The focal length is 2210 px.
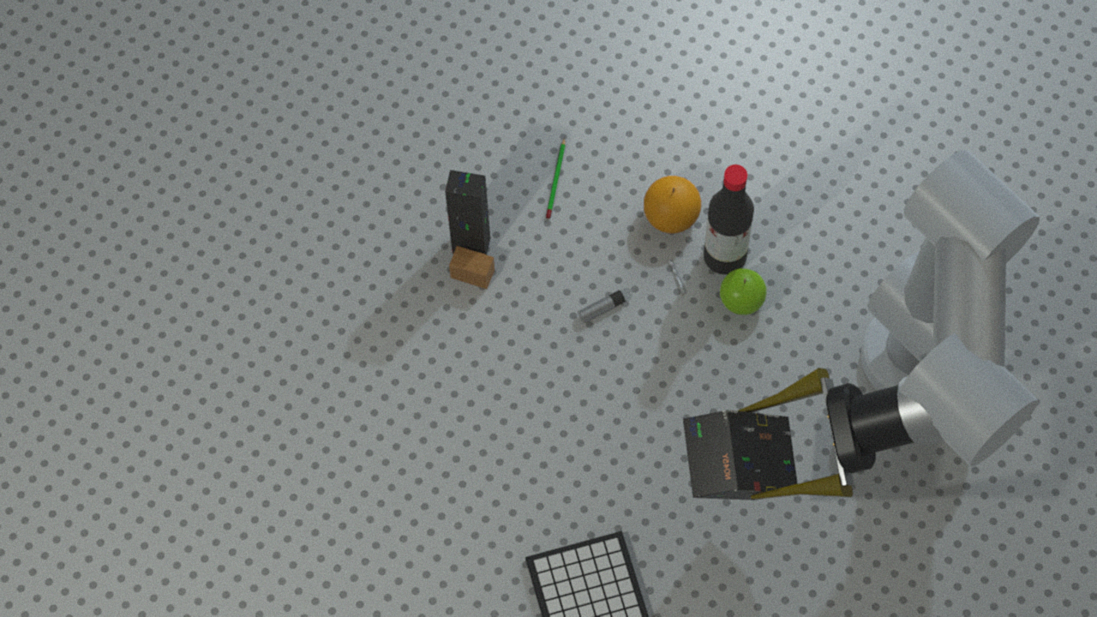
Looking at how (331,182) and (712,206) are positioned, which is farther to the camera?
(331,182)

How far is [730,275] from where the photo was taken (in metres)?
2.971

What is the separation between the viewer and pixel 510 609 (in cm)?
282.8

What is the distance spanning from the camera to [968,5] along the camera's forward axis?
126.24 inches

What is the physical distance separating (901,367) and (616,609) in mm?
498

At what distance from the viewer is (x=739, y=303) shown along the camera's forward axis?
9.704ft

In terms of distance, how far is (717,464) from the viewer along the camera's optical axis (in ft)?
8.686

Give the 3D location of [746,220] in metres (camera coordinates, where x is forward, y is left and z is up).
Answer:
(2.901, -0.260, 0.115)

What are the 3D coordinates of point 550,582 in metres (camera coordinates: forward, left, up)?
(2.825, -0.003, -0.350)

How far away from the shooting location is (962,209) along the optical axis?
2579 mm

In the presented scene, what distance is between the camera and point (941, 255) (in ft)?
8.517

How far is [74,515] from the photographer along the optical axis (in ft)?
9.482

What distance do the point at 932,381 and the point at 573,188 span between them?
73.0 cm

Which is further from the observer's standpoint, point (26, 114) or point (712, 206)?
point (26, 114)

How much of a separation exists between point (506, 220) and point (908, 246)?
55.4 cm

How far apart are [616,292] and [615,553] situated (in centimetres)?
37.1

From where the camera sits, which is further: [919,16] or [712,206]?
[919,16]
